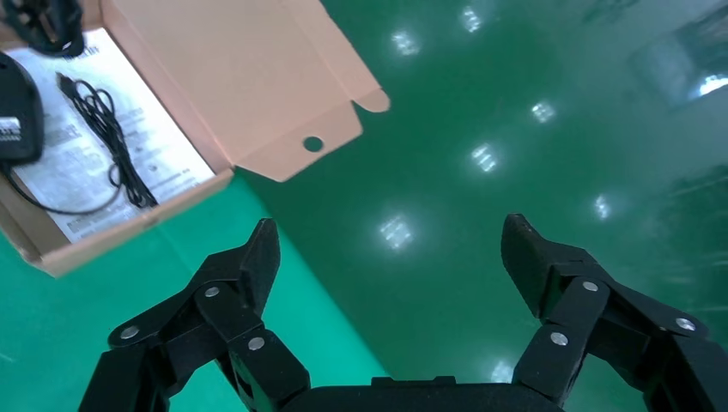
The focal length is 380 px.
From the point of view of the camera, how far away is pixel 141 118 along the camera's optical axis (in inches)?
16.28

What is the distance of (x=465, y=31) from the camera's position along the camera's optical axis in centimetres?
72.8

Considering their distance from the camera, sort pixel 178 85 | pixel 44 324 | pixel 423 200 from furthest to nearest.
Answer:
pixel 423 200 > pixel 178 85 > pixel 44 324

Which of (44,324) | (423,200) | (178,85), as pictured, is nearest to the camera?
(44,324)

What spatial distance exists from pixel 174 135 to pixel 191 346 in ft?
1.283

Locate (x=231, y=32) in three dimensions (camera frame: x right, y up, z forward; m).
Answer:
(-0.157, 0.207, 0.432)

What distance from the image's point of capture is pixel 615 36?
1011mm

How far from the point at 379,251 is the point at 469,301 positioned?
169 millimetres

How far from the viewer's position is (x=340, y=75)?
48.6 cm

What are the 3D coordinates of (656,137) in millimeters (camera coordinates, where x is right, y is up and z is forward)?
(754, 189, 965)

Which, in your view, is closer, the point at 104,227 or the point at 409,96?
the point at 104,227

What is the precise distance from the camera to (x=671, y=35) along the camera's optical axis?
1.077m

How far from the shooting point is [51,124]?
37.0 cm

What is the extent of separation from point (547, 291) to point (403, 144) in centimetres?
48.9

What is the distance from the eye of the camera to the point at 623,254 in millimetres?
763

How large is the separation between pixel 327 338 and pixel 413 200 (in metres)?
0.241

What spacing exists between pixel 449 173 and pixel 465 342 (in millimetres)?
267

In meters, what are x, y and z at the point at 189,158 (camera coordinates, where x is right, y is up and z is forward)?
(-0.203, 0.059, 0.427)

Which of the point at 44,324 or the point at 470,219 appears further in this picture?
the point at 470,219

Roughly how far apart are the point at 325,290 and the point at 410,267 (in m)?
0.135

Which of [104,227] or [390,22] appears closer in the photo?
[104,227]

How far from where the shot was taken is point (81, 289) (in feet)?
1.125

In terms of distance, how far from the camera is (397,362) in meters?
0.478
